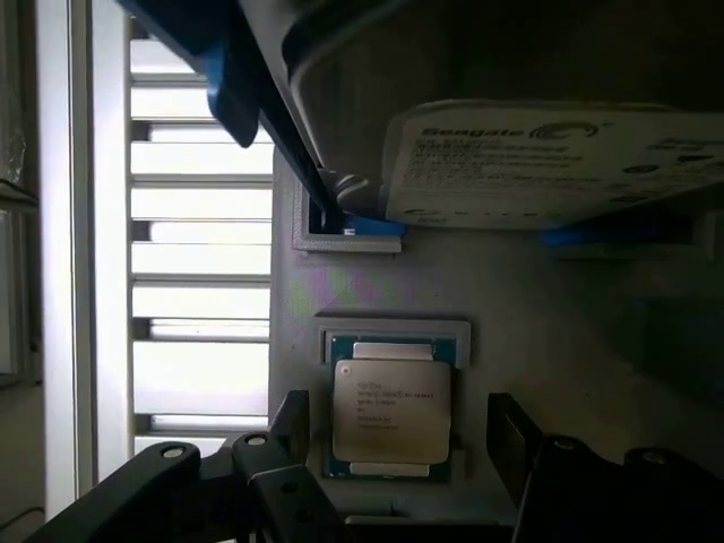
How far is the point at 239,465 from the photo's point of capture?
95mm

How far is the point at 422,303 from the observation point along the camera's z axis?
0.170m

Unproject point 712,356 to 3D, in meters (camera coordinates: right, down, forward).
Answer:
(0.108, 0.025, 0.136)

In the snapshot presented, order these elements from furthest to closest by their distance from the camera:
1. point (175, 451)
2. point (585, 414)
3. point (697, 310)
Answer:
1. point (585, 414)
2. point (697, 310)
3. point (175, 451)

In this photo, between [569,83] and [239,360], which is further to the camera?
[239,360]

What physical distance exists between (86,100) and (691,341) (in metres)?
0.243

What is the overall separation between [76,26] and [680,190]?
0.713 ft

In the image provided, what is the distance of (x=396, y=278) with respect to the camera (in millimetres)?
170

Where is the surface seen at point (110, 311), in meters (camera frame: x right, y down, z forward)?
(-0.103, 0.014, 0.182)

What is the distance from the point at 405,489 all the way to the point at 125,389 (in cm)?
12.1

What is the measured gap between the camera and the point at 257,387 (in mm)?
181

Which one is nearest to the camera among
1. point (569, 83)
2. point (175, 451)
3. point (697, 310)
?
point (569, 83)

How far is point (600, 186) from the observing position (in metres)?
0.086

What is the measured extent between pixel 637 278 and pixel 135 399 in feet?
0.675

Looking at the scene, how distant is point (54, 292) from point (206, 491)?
134mm

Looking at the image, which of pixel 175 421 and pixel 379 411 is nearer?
pixel 379 411

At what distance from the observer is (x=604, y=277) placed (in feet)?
0.553

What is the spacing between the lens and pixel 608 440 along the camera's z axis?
6.72 inches

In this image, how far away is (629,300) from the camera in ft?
0.553

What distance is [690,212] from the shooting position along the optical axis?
122 millimetres

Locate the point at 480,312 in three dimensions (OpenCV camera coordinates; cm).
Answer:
(4.6, 1.4, 17.0)

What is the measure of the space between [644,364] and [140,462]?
0.565ft

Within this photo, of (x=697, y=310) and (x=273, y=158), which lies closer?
(x=697, y=310)
